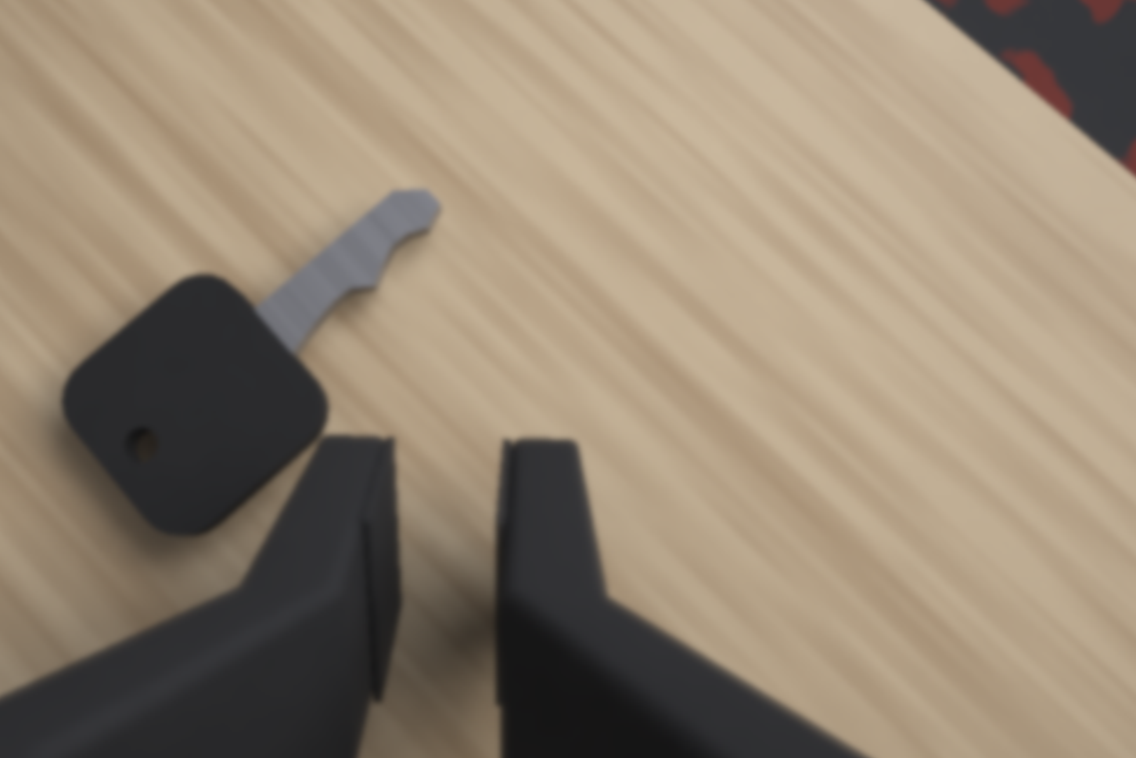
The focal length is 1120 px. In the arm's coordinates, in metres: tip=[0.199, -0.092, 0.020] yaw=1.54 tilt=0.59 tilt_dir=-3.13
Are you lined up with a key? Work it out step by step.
Key: at (226, 376)
Spot straight below the gripper: (457, 525)
Gap right in the picture ≈ -0.027 m
Gap up in the picture ≈ 0.016 m
Picture right, in the arm's axes = (cos(yaw), sin(yaw)) = (cos(1.54), sin(1.54)) = (0.031, 1.000)
Picture up, in the arm's axes = (-sin(yaw), cos(yaw)) = (-1.000, 0.031)
Move = gap right × picture right + gap up × picture up = -0.027 × (0.031, 1.000) + 0.016 × (-1.000, 0.031) = (-0.017, -0.027) m
Target = tip + move = (0.199, -0.092) + (-0.017, -0.027) = (0.182, -0.119) m
Distance to move = √((-0.017)² + (-0.027)²) = 0.032 m
Lined up (within 0.02 m)? 0.032 ≥ 0.02, so no
